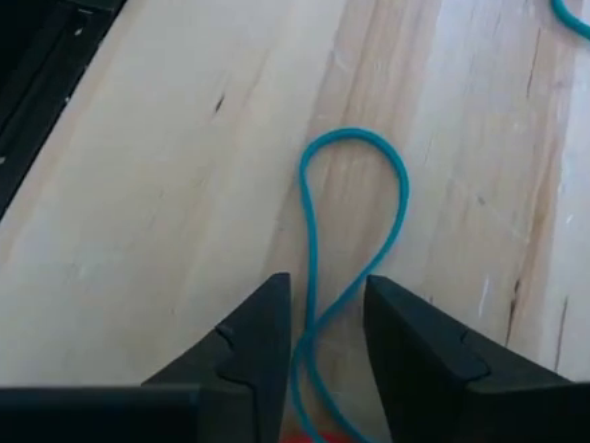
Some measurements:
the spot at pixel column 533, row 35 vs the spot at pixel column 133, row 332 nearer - the spot at pixel column 133, row 332
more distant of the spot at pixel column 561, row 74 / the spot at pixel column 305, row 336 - the spot at pixel column 561, row 74
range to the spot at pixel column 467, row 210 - 12.0cm
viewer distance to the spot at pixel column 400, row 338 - 8.1cm
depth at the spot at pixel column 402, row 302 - 8.8cm
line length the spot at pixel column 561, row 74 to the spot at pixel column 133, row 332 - 14.3cm
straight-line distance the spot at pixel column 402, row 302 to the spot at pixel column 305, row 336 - 3.1cm
